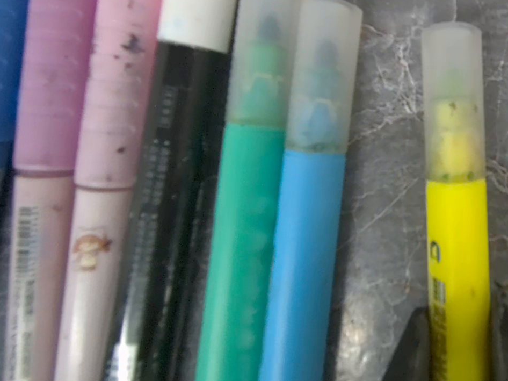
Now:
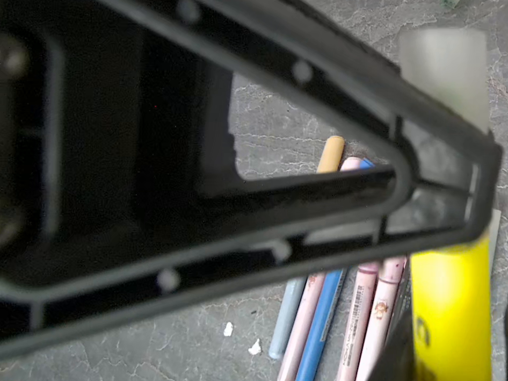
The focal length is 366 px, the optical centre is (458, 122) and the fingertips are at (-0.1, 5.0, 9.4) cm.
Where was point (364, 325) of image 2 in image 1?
[54, 289]
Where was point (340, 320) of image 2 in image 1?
[2, 285]
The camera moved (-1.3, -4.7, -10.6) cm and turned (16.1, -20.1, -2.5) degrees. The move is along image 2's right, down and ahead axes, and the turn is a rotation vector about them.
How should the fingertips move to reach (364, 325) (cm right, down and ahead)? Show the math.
Same point in image 1: (54, 289)
Lens distortion: small
Without the rotation = (54, 289) rotated by (-16.1, 20.1, 2.5) degrees = (223, 350)
Parallax in x = 223 - 364 = -141 px
Pixels from centre = 223 - 458 = -235 px
Depth = (focal length · move right - pixels from centre · move ahead) / parallax = (366 · (-1.3) - (-235) · (-10.6)) / (-141) = (-475.8 - 2491) / (-141) = -2966.8 / (-141) = 21.0 cm
Right of the camera ≈ -5.5 cm
Down from the camera ≈ 10.9 cm
Offset = (right, down, depth) - fingertips = (-5.5, 10.9, 21.0) - (-0.1, 5.0, 9.4) = (-5.4, 5.9, 11.6) cm
Is that point where the fingertips would close? no
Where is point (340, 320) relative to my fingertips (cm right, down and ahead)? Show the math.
Same point in image 1: (2, 285)
Lens distortion: small
Without the rotation = (2, 285) rotated by (-16.1, 20.1, 2.5) degrees = (193, 338)
Parallax in x = 193 - 340 = -147 px
Pixels from centre = 193 - 458 = -265 px
Depth = (focal length · move right - pixels from centre · move ahead) / parallax = (366 · (-1.3) - (-265) · (-10.6)) / (-147) = (-475.8 - 2809) / (-147) = -3284.8 / (-147) = 22.3 cm
Right of the camera ≈ -7.3 cm
Down from the camera ≈ 11.3 cm
Offset = (right, down, depth) - fingertips = (-7.3, 11.3, 22.3) - (-0.1, 5.0, 9.4) = (-7.2, 6.3, 12.9) cm
Is that point where the fingertips would close? no
